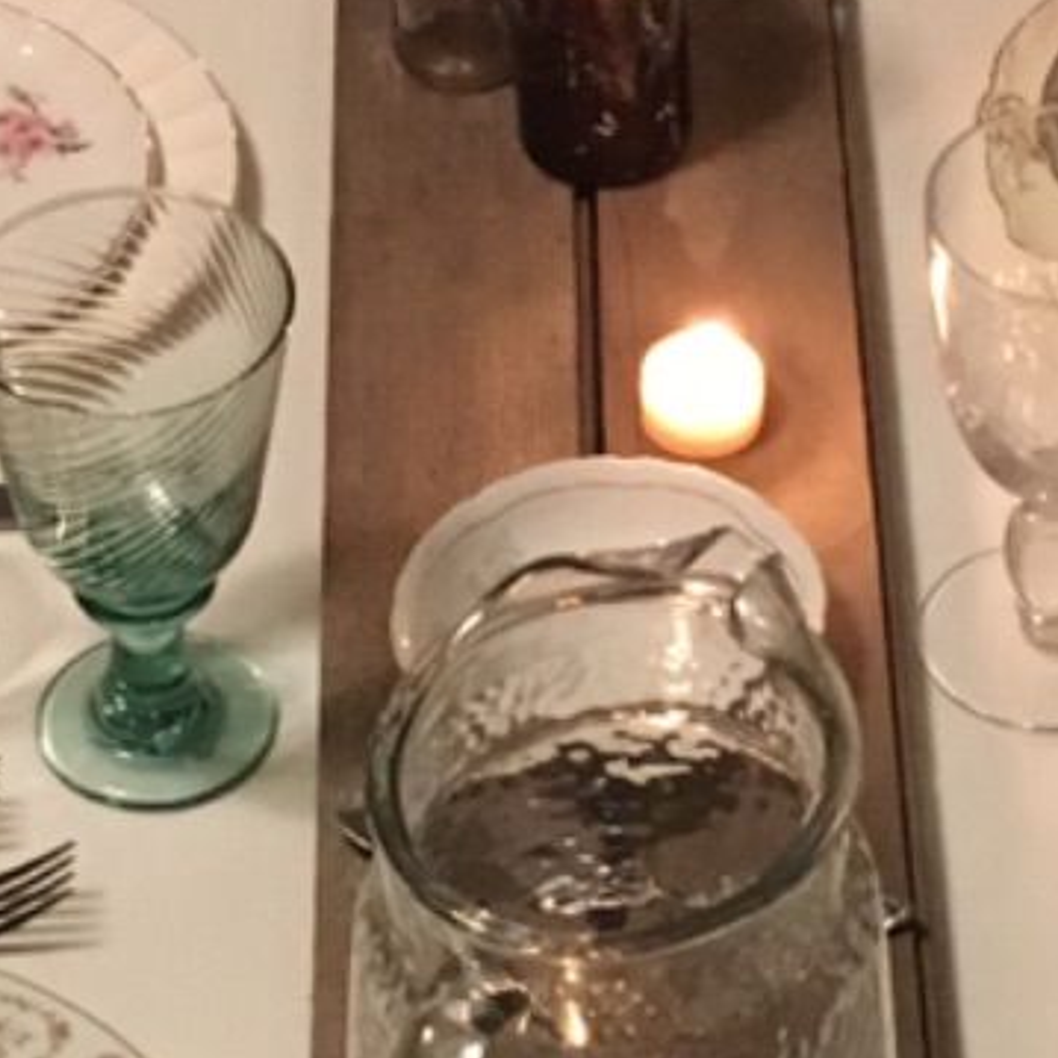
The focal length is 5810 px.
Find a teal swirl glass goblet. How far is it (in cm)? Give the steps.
Position in the image: (139, 461)
Opposite edges: (113, 193), (166, 803)
Apparent span = √((166 − 113)² + (803 − 193)²) = 612 px
Actual span ≈ 17.4 cm
Depth = focal length × actual span ÷ apparent span = 5810 × 17.4 ÷ 612 = 165.2 cm
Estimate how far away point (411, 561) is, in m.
1.670
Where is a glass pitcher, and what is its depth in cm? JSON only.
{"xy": [626, 1015], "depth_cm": 140.2}
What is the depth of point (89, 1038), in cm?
156.5
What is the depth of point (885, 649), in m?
1.662
